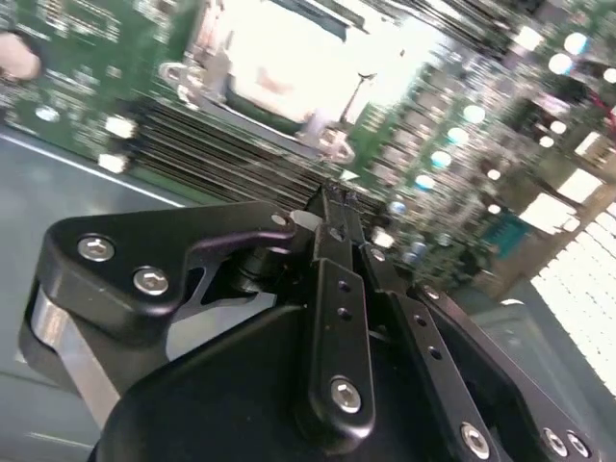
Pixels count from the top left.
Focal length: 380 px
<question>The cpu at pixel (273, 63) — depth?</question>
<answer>Estimated at 17.1 centimeters.</answer>
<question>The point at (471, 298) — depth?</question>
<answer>Estimated at 23.1 centimeters.</answer>
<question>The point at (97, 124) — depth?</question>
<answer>Estimated at 19.5 centimeters.</answer>
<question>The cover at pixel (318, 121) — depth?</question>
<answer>Estimated at 18.8 centimeters.</answer>
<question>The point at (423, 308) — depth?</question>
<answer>Estimated at 10.0 centimeters.</answer>
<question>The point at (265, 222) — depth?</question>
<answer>Estimated at 10.6 centimeters.</answer>
